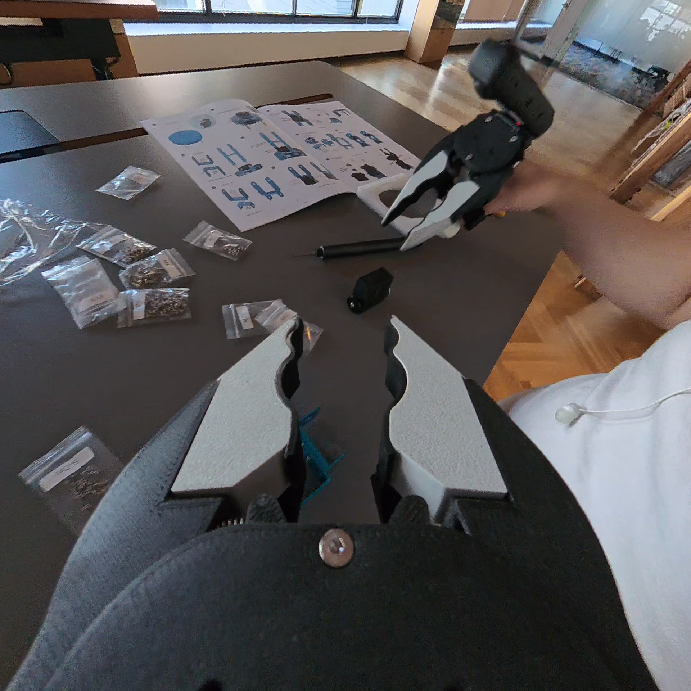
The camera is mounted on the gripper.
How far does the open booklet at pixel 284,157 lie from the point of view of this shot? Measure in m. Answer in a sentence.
Its depth is about 0.450 meters.
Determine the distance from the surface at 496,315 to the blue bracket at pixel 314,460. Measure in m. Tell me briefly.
Somewhere around 0.300 meters.
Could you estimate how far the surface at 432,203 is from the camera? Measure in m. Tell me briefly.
Roughly 0.408 meters from the viewpoint.
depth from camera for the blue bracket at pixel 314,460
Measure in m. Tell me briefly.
Estimated at 0.216 meters.
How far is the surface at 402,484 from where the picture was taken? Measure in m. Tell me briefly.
Maybe 0.072 meters.
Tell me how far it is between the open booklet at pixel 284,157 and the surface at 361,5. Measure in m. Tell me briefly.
Roughly 5.982 meters in a straight line.
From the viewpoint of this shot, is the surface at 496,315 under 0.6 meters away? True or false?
True.
